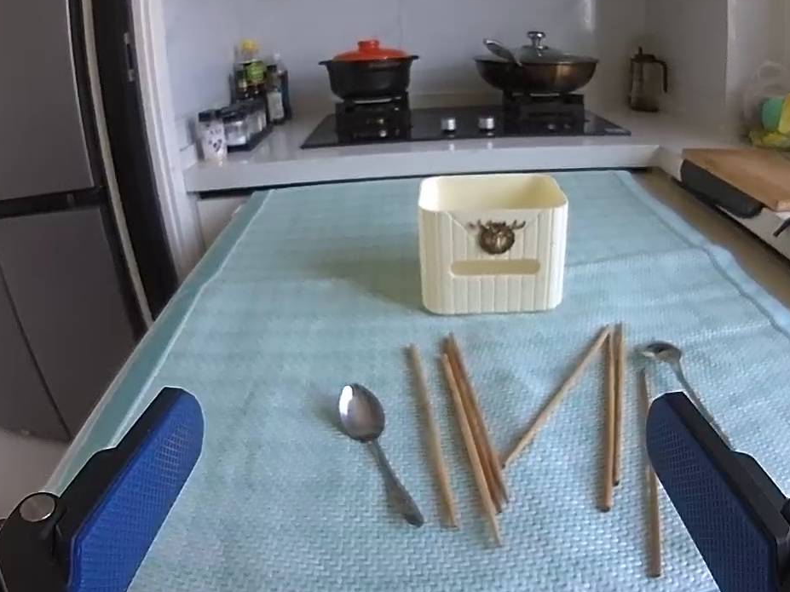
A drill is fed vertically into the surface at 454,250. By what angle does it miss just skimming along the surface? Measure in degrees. 1 degree
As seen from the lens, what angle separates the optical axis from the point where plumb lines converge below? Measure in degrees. 61 degrees
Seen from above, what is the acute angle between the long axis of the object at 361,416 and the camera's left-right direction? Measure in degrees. 62 degrees
